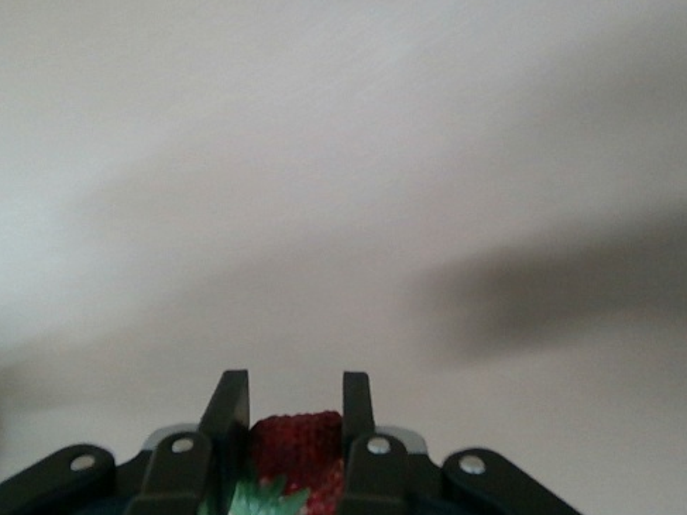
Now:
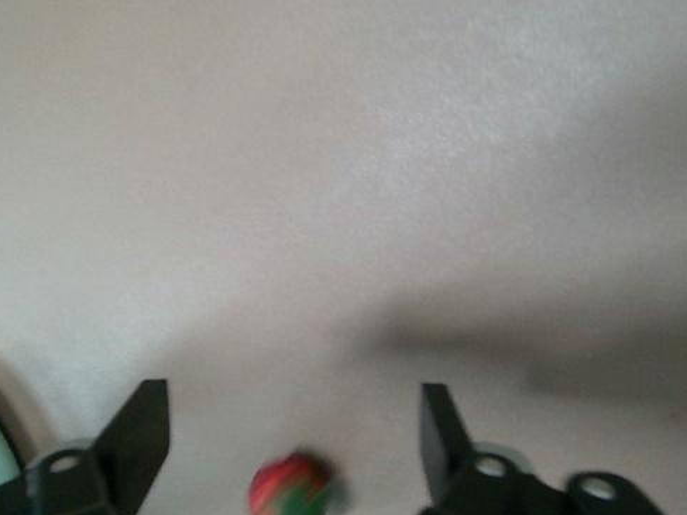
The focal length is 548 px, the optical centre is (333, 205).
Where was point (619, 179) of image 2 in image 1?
[418, 243]
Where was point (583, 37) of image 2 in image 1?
[407, 150]
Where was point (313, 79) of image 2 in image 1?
[225, 130]
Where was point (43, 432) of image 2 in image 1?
out of view
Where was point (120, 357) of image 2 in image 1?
[48, 305]
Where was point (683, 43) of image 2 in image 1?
[462, 169]
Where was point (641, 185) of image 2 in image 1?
[429, 248]
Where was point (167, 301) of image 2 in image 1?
[93, 268]
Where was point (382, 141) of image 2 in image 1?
[272, 186]
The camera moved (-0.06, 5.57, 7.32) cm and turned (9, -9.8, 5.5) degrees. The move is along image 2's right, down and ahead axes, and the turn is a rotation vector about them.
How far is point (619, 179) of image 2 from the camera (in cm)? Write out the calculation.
In image 1: (418, 243)
Lens distortion: small
Corrected for the turn = (418, 243) rotated by (-9, 9.8, -5.5) degrees = (529, 321)
Disparity in y = 321 - 179 = 142 px
Pixels from centre = 321 - 205 = 116 px
Depth = (focal length * move down - pixels from centre * move ahead) / disparity = (548 * 5.57 - 116 * 7.32) / 142 = (3052.36 - 849.12) / 142 = 2203.24 / 142 = 15.5 cm
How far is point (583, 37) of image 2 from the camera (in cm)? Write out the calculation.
In image 1: (407, 150)
Lens distortion: small
Corrected for the turn = (407, 150) rotated by (-9, 9.8, -5.5) degrees = (503, 224)
Disparity in y = 224 - 37 = 187 px
Pixels from centre = 224 - 205 = 19 px
Depth = (focal length * move down - pixels from centre * move ahead) / disparity = (548 * 5.57 - 19 * 7.32) / 187 = (3052.36 - 139.08) / 187 = 2913.28 / 187 = 15.6 cm
